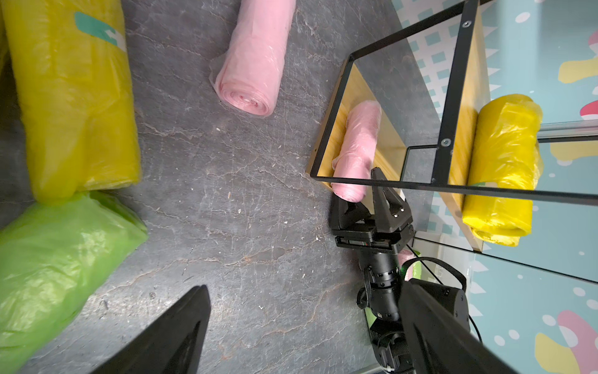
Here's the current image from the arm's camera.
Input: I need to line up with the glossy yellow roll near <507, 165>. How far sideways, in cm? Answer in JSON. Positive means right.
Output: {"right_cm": 19.8}
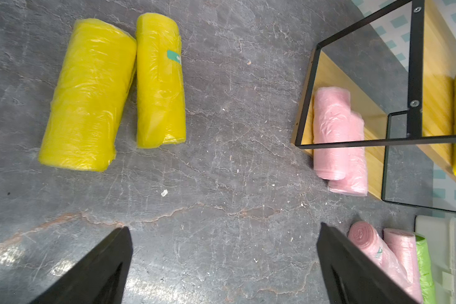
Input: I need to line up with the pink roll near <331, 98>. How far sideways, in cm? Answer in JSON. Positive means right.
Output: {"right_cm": 18.8}
